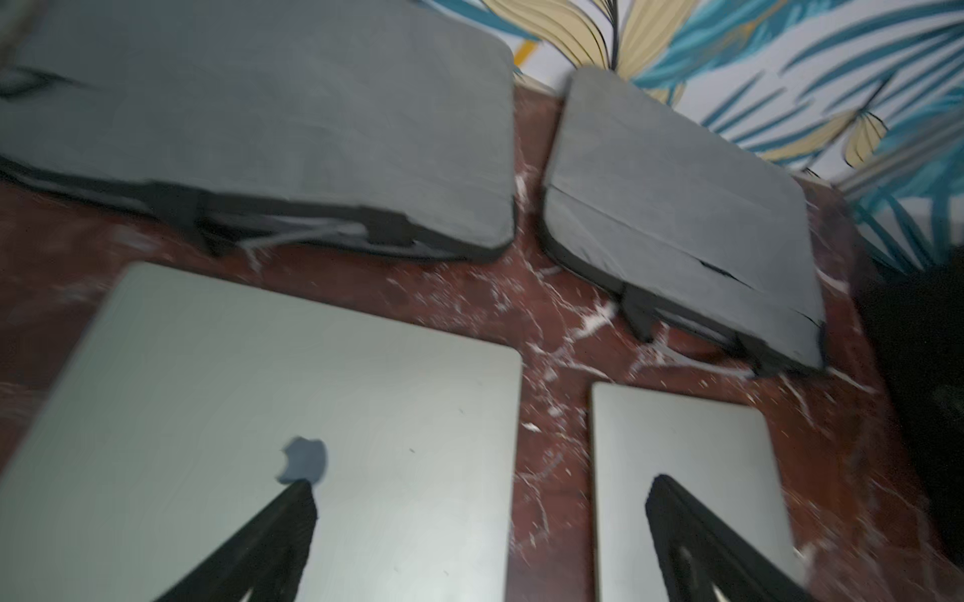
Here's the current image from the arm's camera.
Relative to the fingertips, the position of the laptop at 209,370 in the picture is higher.
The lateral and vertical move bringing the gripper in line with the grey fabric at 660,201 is 217 mm right and 3 mm up.
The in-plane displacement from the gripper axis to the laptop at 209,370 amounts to 190 mm left and 60 mm down.
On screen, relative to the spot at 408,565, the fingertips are higher.
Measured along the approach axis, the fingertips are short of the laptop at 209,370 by 127 mm.
